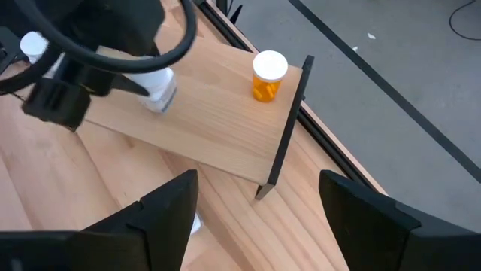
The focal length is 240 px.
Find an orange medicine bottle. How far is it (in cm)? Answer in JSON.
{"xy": [269, 64], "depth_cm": 31.1}
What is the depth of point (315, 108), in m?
1.48
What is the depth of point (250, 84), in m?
0.38
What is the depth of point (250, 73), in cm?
38.3
